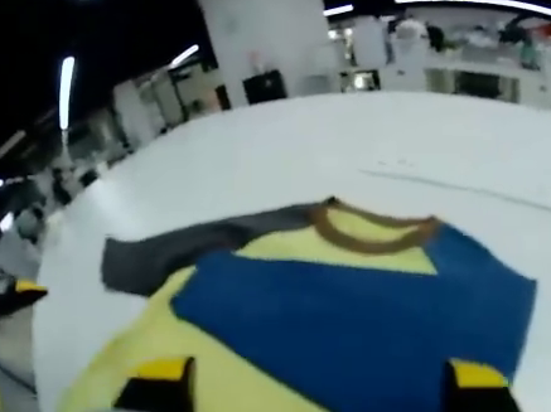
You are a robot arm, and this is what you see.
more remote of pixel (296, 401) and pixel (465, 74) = pixel (465, 74)
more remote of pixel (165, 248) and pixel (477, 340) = pixel (165, 248)
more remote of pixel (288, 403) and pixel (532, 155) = pixel (532, 155)
